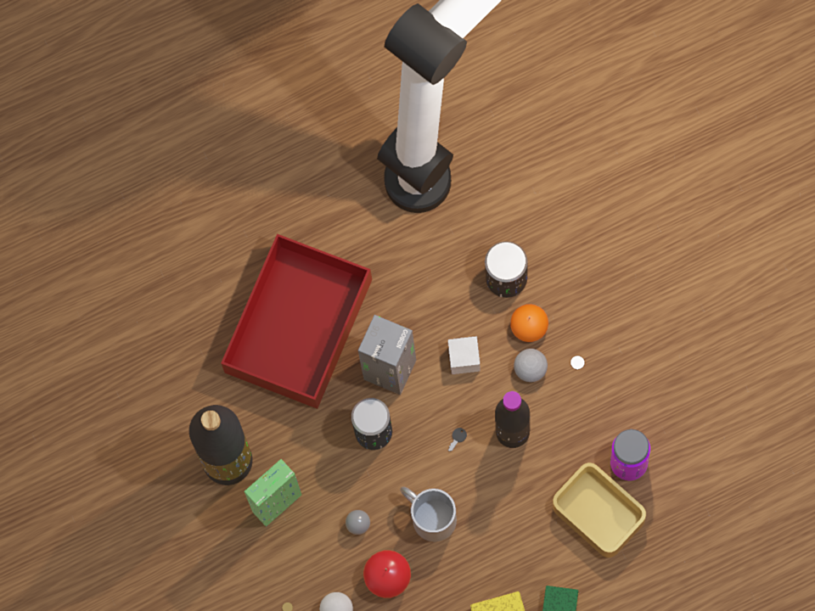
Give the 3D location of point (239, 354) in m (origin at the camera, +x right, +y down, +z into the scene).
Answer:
(-0.296, 0.086, 5.571)

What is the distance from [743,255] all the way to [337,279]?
72.0cm

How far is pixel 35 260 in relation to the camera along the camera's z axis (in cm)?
563.4

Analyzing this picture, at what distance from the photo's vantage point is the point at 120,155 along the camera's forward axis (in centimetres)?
568.1

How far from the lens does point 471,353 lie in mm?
5507

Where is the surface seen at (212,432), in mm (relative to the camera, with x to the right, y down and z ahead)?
(-324, 211, 5244)

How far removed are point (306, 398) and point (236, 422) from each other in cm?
23.4

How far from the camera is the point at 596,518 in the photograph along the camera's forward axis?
5.47 meters

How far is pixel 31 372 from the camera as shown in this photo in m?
5.58

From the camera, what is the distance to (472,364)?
5.50m

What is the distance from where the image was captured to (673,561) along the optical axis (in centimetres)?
544.6

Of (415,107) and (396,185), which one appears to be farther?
(396,185)

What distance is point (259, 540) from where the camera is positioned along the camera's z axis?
5.48 metres

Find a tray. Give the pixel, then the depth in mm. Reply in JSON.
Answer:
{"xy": [598, 510], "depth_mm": 5472}

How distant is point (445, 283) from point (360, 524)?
469 mm

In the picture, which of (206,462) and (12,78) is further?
(12,78)

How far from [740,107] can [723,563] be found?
831 millimetres

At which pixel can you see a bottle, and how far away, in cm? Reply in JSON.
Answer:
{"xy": [512, 420], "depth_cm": 535.3}
